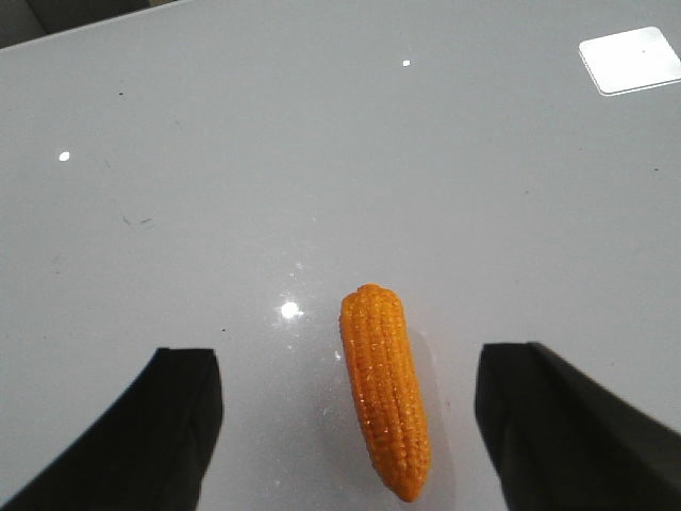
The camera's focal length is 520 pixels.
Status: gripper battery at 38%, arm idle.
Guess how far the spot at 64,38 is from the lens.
From where the picture was taken, the spot at 64,38 is about 75.0 centimeters away.
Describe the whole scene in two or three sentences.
A single orange, bumpy ear of corn lies on a smooth grey surface with a few small marks and bright reflections. Two dark, blurry gripper fingers reach in from the bottom corners, one on each side of the corn. A white patch with rounded corners is at the upper right.
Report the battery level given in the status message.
38%
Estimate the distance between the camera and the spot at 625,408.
The camera is separated from the spot at 625,408 by 8.5 centimeters.
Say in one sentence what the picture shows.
An orange toy-like ear of corn lies on a plain grey surface, with two dark gripper fingers at the bottom of the view.
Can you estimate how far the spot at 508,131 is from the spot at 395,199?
Straight-line distance, the spot at 395,199 to the spot at 508,131: 12.1 centimeters.
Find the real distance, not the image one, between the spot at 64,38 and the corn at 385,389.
From the spot at 64,38 to the corn at 385,389 it is 70.8 centimeters.
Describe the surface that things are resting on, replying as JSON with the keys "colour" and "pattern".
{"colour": "grey", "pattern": "plain"}
